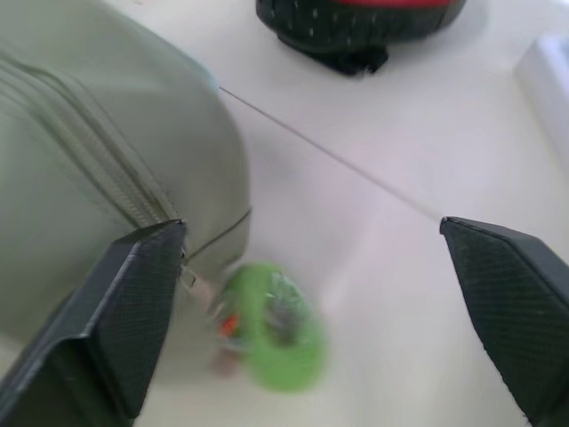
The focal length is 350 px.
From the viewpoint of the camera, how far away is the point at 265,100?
1.009 feet

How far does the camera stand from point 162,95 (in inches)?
4.41

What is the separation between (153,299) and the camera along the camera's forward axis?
7.8 centimetres

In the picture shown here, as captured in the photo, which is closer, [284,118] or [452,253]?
[452,253]

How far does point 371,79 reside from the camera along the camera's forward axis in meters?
0.32

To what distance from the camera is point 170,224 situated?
9.5 centimetres

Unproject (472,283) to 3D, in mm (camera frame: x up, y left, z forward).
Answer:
(-18, -49, 88)

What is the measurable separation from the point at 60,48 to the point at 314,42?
0.798 feet

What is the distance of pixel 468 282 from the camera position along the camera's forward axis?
9.0 cm

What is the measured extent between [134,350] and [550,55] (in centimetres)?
38.9

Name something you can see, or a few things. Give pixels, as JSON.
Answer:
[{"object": "green plush keychain", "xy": [276, 328]}]

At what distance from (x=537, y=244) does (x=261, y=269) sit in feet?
0.50

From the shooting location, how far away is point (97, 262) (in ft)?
0.23

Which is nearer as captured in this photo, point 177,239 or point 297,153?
point 177,239

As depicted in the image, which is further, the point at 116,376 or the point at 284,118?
the point at 284,118

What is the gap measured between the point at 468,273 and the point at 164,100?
102mm

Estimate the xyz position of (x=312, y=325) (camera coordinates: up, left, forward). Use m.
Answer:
(-0.064, -0.019, 0.199)

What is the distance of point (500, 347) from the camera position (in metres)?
0.08
